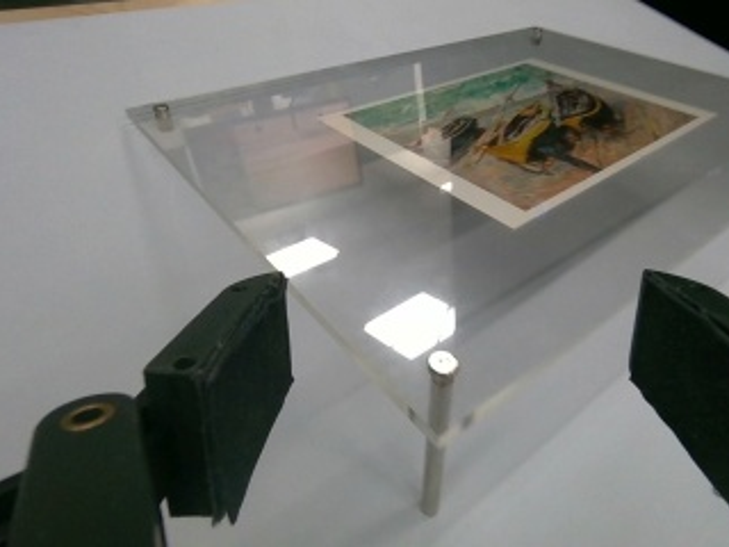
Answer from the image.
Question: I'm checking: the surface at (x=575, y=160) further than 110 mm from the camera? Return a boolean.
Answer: true

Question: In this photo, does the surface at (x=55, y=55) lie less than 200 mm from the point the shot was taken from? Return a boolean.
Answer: false

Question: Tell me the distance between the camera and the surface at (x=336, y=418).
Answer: 179 mm

